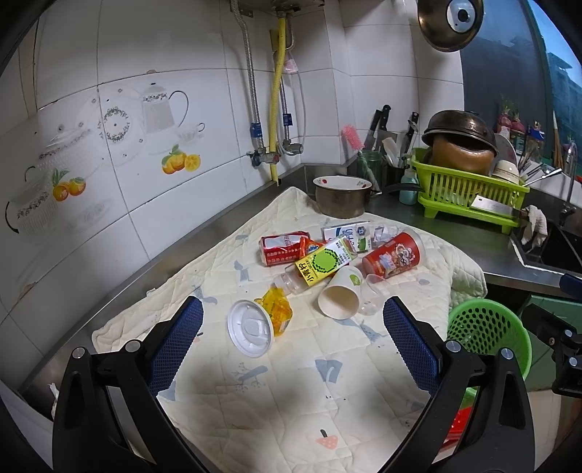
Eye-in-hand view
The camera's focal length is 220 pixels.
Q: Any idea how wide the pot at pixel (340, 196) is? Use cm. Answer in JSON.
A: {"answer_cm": 16.0}
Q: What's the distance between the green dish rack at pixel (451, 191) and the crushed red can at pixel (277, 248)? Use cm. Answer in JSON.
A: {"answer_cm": 53.1}
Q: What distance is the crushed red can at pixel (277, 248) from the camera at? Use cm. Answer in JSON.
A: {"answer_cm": 47.6}
